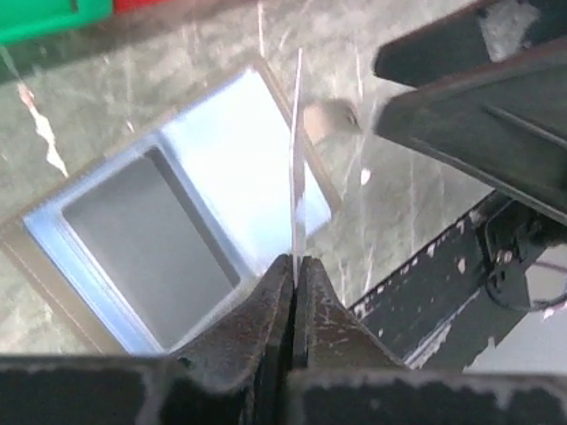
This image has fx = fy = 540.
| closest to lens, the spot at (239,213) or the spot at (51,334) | The spot at (51,334). |
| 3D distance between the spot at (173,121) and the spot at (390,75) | 0.11 m. |
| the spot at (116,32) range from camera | 0.26 m. |
